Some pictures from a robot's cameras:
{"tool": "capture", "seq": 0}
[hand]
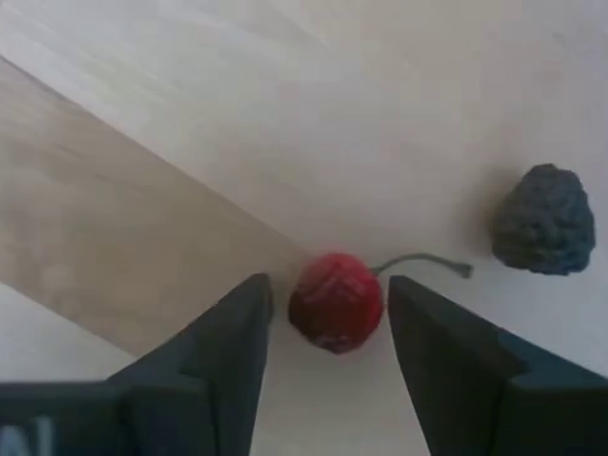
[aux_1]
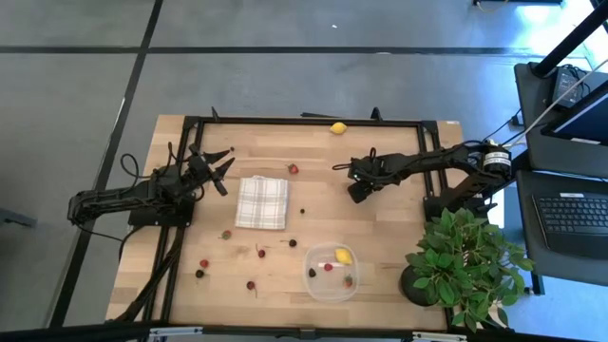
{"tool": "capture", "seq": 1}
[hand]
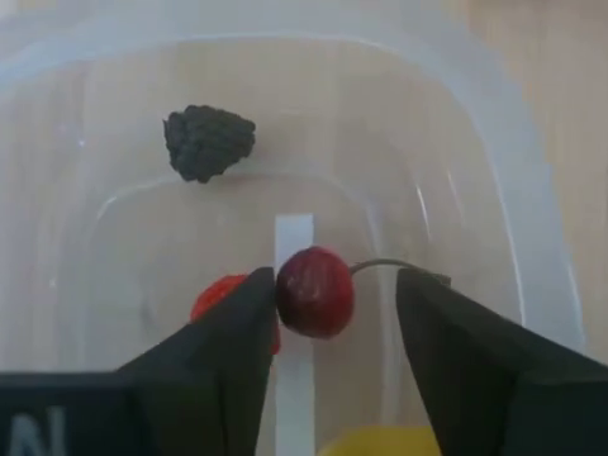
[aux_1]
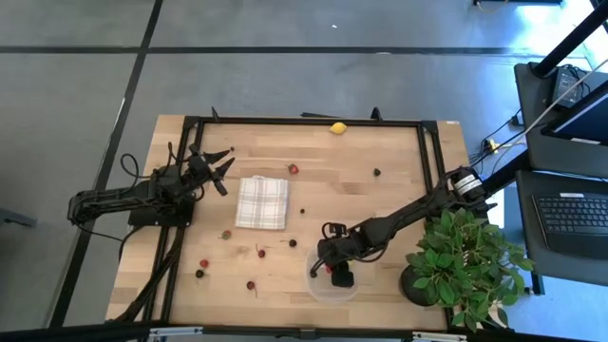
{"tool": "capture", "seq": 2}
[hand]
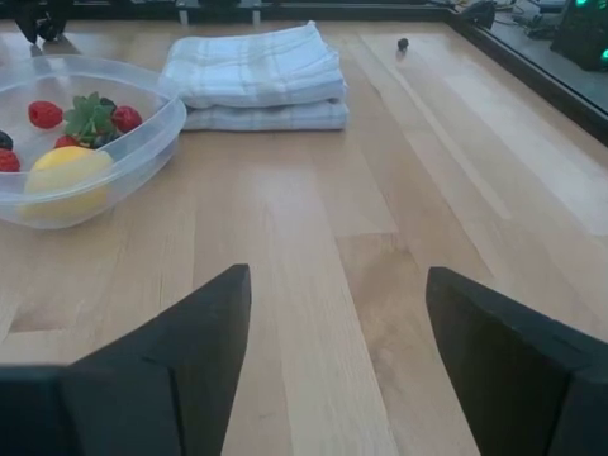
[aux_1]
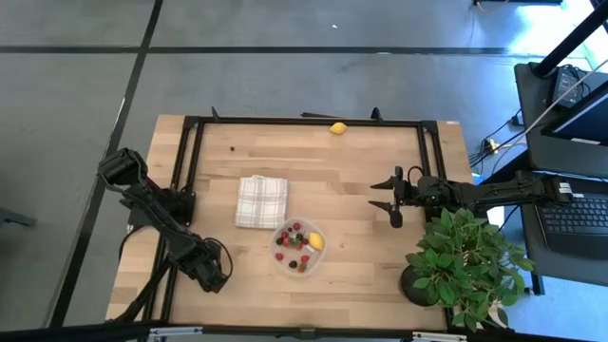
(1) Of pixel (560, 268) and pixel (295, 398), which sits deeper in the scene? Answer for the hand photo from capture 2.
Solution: pixel (560, 268)
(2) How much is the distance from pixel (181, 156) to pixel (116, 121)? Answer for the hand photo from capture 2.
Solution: 6.0 cm
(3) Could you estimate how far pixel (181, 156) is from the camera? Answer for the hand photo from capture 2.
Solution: 33.9 cm
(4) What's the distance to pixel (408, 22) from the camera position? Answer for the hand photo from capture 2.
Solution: 63.8 cm
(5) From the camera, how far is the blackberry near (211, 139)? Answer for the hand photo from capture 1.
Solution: 12.1 cm
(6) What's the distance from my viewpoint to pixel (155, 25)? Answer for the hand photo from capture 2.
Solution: 57.2 cm
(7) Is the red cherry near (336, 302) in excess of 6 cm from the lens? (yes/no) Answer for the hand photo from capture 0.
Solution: yes
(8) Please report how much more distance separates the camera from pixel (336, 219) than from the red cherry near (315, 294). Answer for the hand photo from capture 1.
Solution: 3.1 cm
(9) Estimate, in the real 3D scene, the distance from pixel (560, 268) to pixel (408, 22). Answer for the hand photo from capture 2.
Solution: 50.6 cm
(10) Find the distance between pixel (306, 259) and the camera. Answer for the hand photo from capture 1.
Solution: 10.8 cm
